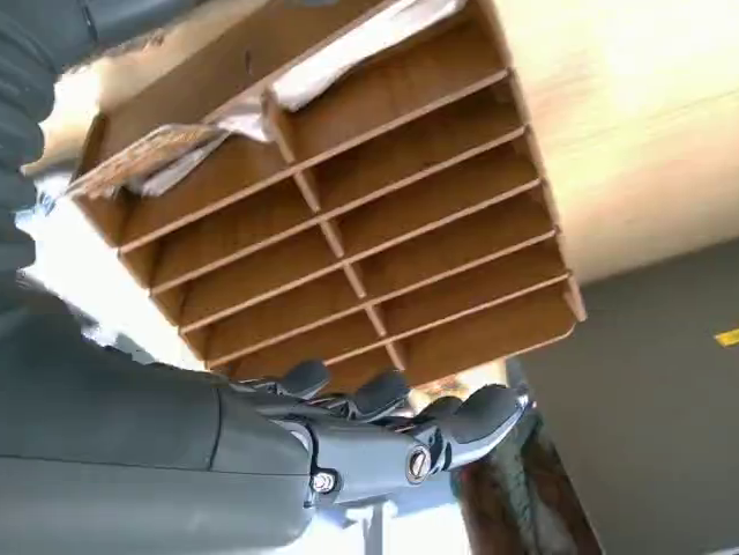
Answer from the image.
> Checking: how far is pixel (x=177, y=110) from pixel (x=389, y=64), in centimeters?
~10.5 centimeters.
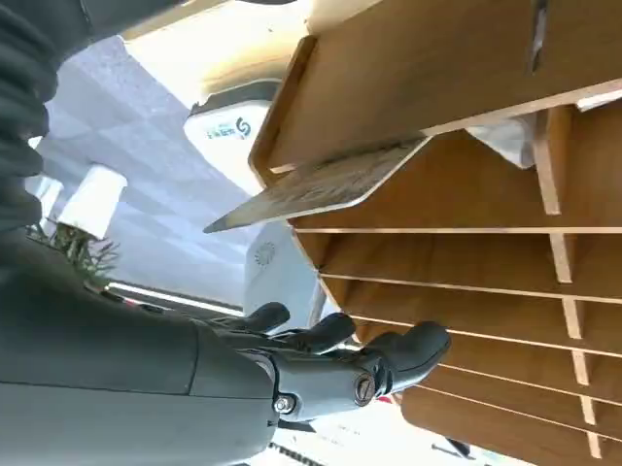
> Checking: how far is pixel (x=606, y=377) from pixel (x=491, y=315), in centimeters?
~4.5 centimeters.
